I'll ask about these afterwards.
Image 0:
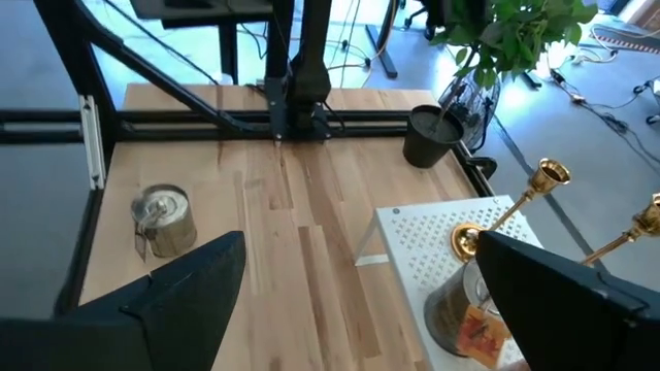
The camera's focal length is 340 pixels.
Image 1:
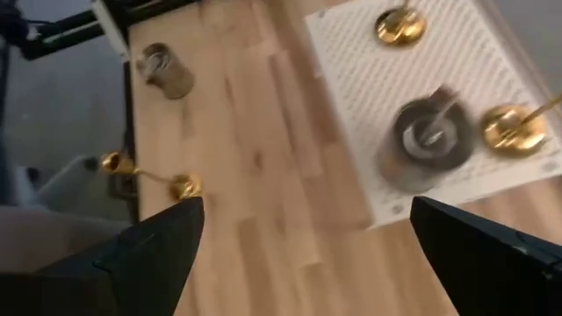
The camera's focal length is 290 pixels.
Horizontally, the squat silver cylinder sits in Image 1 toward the right.
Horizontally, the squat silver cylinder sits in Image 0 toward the left.
